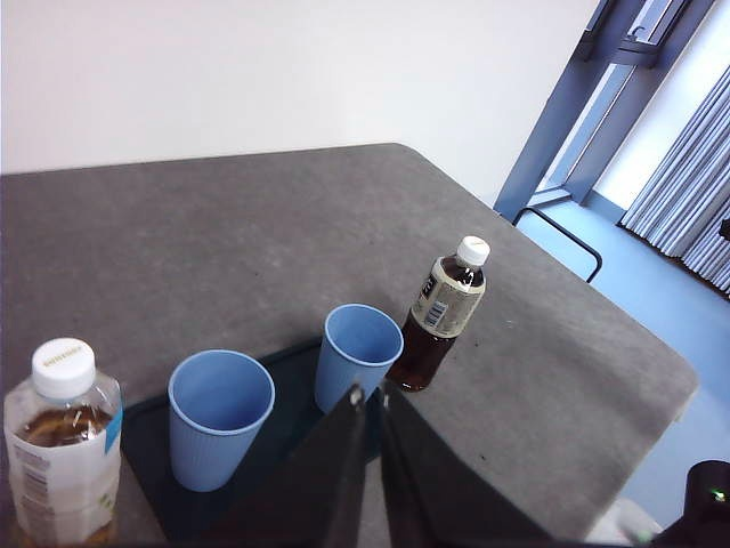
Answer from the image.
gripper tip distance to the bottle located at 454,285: 42.8cm.
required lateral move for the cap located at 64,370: Left.
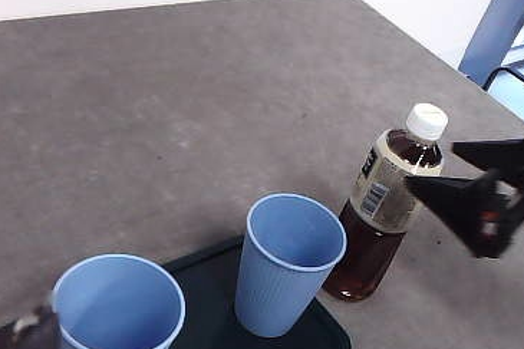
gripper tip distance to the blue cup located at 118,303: 37.2cm.
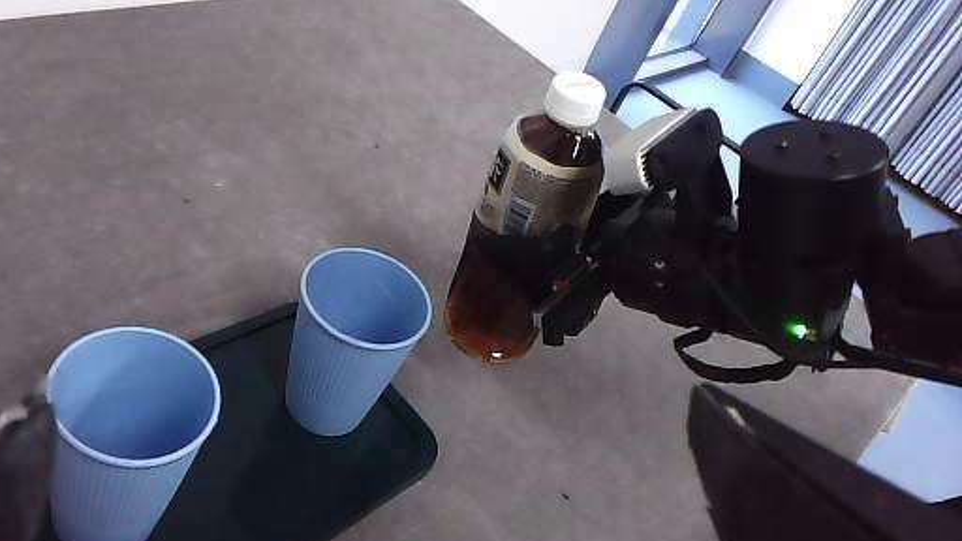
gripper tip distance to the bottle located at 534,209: 41.5cm.
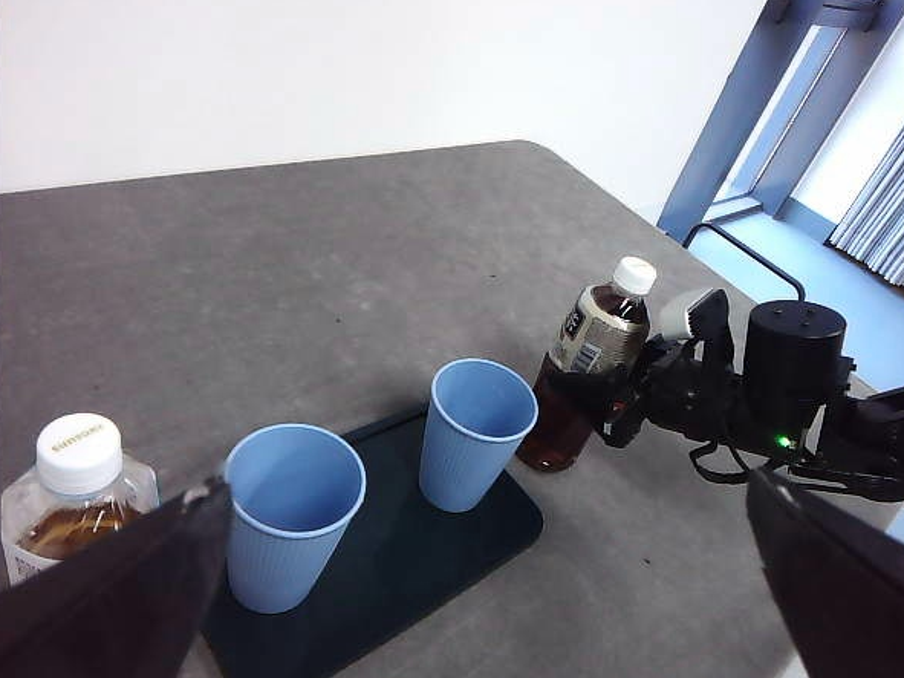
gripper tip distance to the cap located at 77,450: 22.7cm.
